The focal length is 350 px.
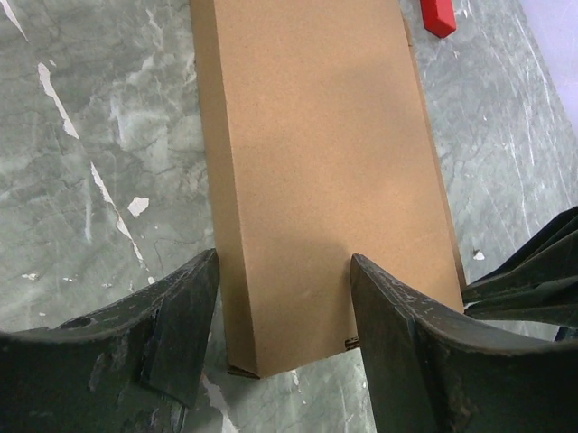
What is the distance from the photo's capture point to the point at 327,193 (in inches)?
6.30

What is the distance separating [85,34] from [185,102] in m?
0.046

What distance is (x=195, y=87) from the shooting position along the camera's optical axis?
0.167 m

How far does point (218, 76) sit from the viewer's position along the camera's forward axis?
150mm

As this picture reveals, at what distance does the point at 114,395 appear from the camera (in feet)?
0.214

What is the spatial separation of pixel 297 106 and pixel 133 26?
0.081 metres

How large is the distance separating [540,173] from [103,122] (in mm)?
436

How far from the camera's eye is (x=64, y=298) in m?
0.121

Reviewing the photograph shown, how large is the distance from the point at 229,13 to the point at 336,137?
73mm

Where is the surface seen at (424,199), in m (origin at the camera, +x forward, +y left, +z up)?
(0.197, -0.076, 0.011)

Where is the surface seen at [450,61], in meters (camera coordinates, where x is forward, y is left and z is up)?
(0.324, -0.150, 0.146)

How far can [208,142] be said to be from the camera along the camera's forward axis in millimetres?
159

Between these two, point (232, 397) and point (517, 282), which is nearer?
point (232, 397)

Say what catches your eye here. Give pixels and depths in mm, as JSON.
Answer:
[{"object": "red block", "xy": [440, 16], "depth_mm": 300}]

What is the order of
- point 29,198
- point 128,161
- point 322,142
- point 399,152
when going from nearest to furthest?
point 29,198
point 128,161
point 322,142
point 399,152

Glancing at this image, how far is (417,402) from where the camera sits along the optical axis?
0.075 metres

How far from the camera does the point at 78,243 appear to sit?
0.127 m
